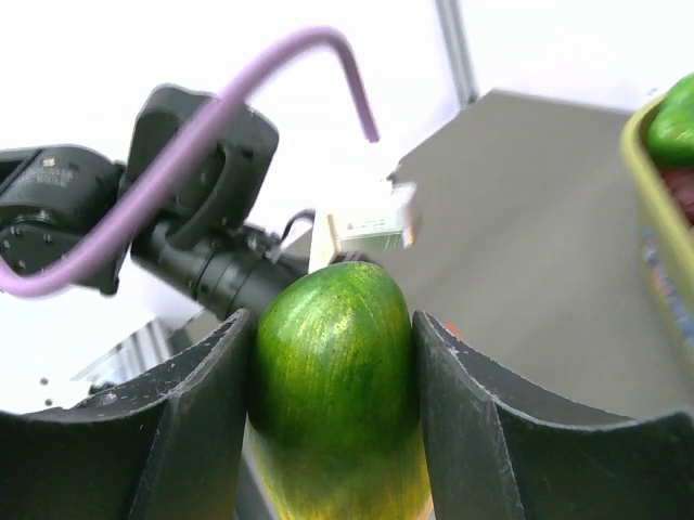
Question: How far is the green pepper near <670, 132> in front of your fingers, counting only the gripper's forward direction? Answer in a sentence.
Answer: For the fingertips to be even with the green pepper near <670, 132>, the arm must advance 20 cm.

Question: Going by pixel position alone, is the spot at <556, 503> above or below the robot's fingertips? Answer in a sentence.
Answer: In the picture, the spot at <556, 503> is below the robot's fingertips.

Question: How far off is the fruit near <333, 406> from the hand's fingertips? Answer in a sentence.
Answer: From the fingertips, the distance to the fruit near <333, 406> comes to 4 cm.

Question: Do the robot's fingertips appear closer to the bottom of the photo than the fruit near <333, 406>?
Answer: No.

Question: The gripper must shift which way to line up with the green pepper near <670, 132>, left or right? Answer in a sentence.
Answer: To grasp the green pepper near <670, 132>, the jaws have to slide right.

